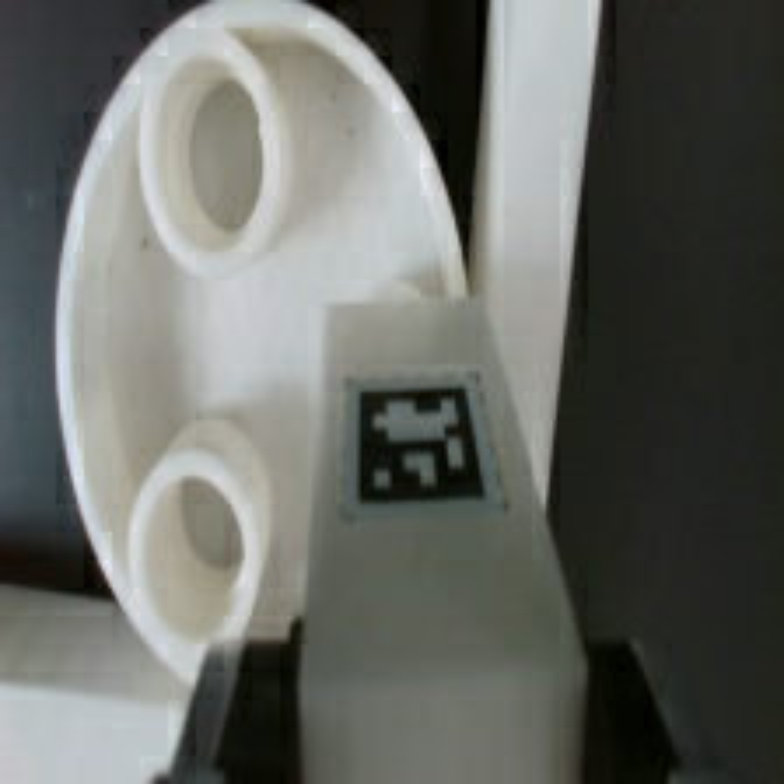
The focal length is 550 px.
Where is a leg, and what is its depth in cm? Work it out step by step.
Pixel: (428, 526)
Edge pixels: (313, 540), (551, 540)
Apparent size = 551 - 313 = 238 px
True size ≈ 3.2 cm
Distance = focal length * true size / apparent size = 550 * 3.2 / 238 = 7.4 cm
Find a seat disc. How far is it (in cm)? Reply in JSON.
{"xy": [246, 334], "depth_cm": 16.1}
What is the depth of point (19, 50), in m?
0.150
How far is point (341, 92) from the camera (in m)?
0.154
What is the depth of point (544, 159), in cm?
13.3
